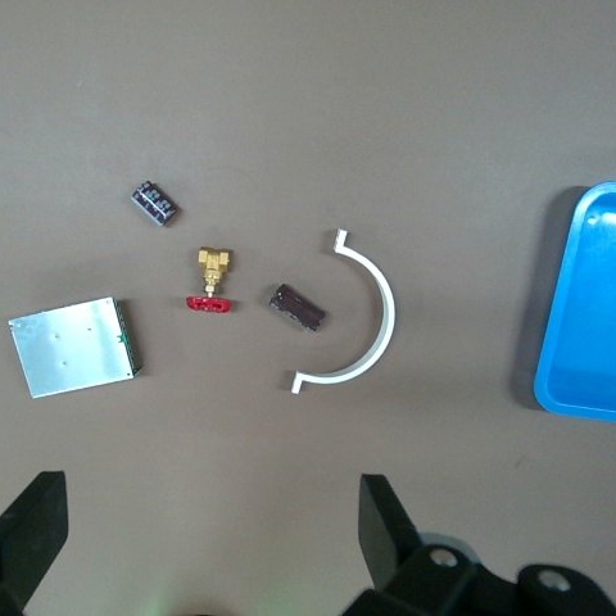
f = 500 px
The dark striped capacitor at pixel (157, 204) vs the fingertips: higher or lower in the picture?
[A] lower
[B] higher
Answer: B
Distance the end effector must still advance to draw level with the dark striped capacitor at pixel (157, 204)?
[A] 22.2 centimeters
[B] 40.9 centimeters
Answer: B
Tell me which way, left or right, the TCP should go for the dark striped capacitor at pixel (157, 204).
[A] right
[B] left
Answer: B
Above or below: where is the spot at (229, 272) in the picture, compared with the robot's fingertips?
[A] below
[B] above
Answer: B
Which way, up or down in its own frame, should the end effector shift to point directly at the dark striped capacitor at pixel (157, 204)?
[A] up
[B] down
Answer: A
